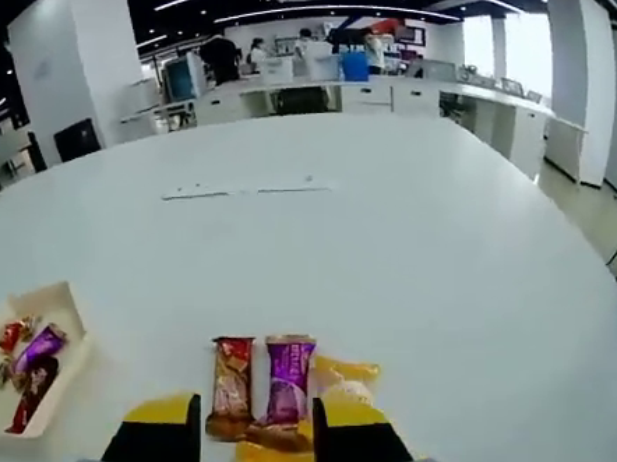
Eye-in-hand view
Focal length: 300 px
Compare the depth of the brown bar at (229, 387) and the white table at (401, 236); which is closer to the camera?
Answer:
brown bar
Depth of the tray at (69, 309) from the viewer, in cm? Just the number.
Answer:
24.0
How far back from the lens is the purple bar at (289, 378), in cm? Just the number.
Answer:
17.8
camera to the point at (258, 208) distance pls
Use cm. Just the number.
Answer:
41.2
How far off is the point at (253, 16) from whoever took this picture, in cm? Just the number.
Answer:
584.8
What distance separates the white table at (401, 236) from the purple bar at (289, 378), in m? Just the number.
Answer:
0.221
